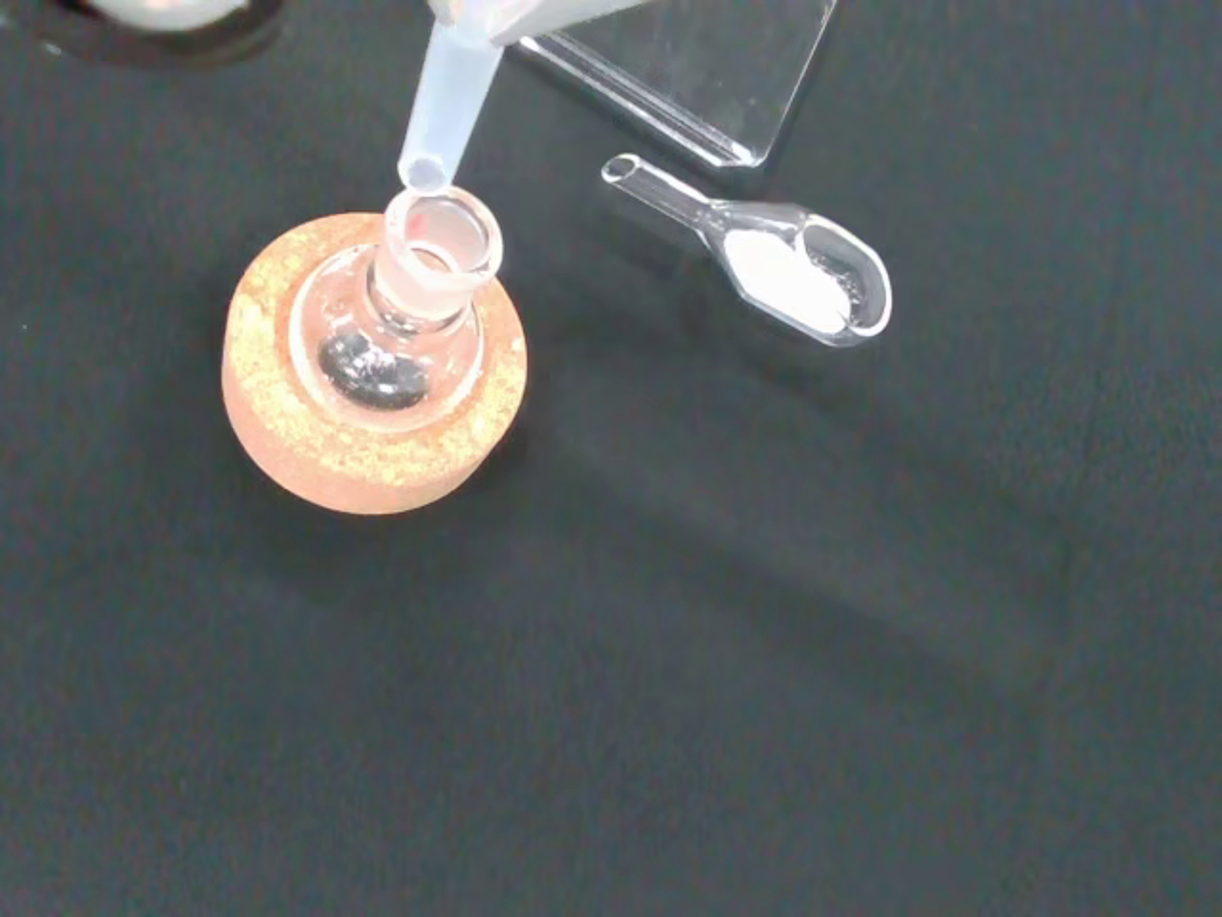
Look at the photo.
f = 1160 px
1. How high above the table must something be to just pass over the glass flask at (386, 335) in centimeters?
8.9 cm
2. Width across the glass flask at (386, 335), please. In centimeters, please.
4.7 cm
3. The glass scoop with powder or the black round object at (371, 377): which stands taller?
the black round object
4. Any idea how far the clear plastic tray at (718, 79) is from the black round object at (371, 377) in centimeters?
19.4 cm
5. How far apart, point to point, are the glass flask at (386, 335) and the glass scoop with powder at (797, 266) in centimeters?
16.2 cm
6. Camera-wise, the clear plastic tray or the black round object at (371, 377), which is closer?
the black round object
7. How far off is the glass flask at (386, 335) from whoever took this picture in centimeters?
28.2 cm
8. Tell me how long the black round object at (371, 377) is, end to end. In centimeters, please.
2.8 cm
